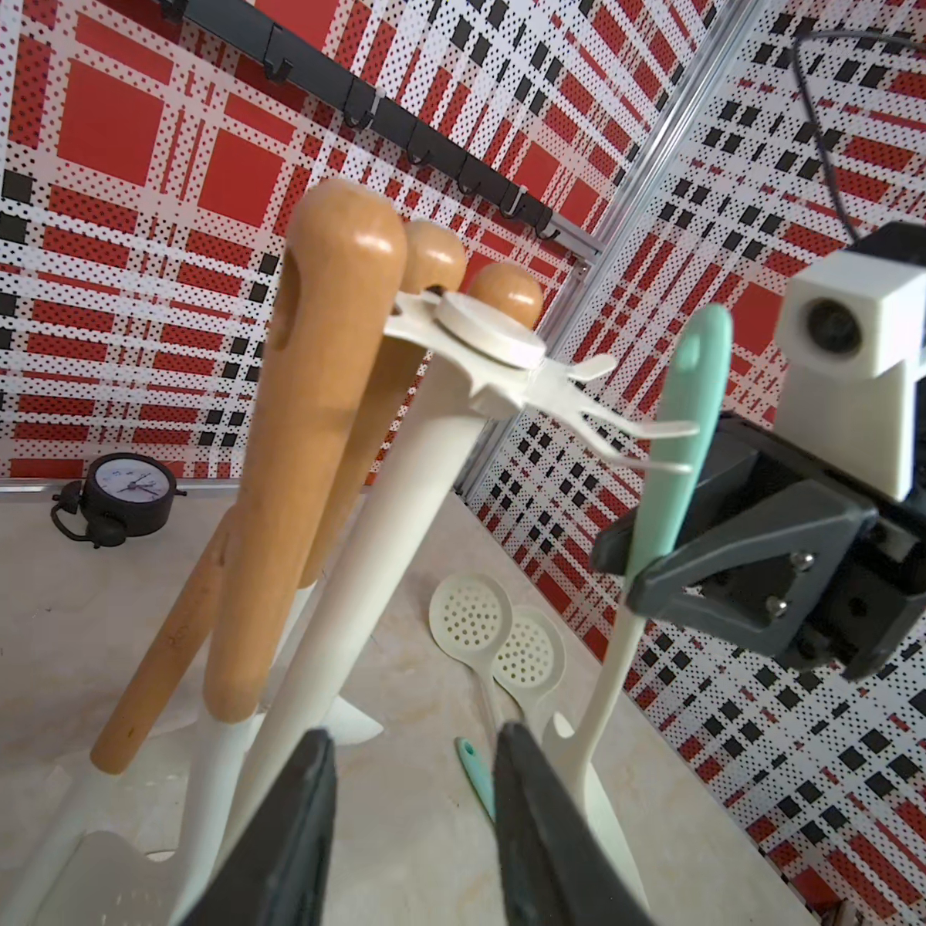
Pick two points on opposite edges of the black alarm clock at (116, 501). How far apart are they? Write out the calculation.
True size ≈ 8.4 cm
Edges: (88, 469), (144, 534)
Size in the image = √((144 − 88)² + (534 − 469)²) = 86 px
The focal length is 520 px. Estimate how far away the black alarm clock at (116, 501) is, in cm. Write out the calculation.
Distance from the camera = focal length × true size / size in the image = 520 × 8.4 / 86 = 50.8 cm
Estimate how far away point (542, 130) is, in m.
0.657
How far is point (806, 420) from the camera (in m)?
0.214
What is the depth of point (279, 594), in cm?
12.9
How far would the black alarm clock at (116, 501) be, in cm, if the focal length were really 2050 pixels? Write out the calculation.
Distance from the camera = focal length × true size / size in the image = 2050 × 8.4 / 86 = 200.2 cm
